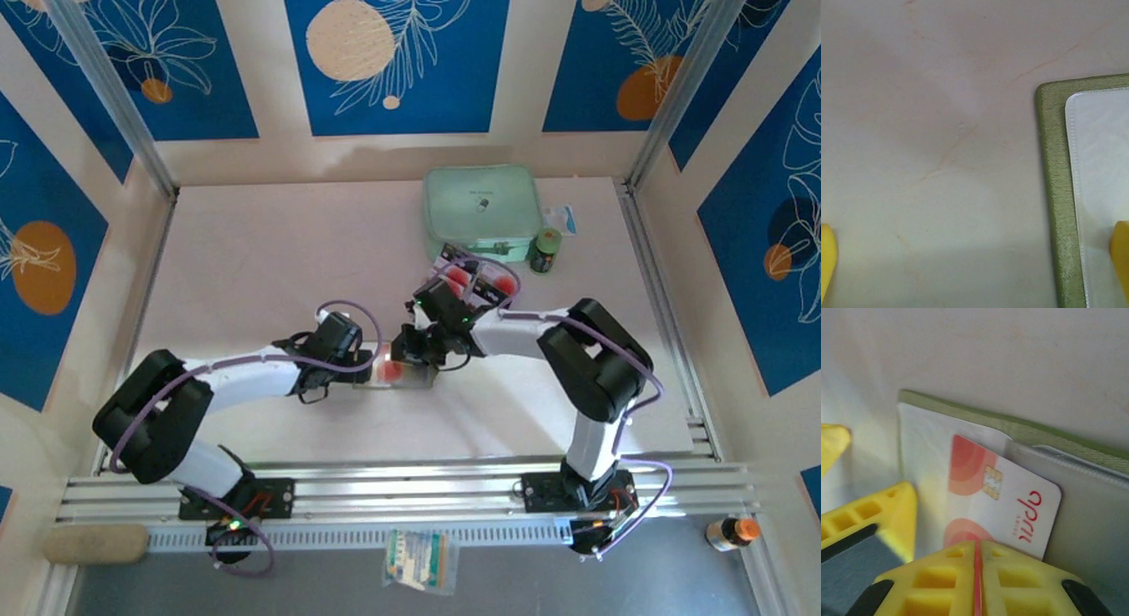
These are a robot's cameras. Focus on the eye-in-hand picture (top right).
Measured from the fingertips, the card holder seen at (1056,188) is 0.032 m away.
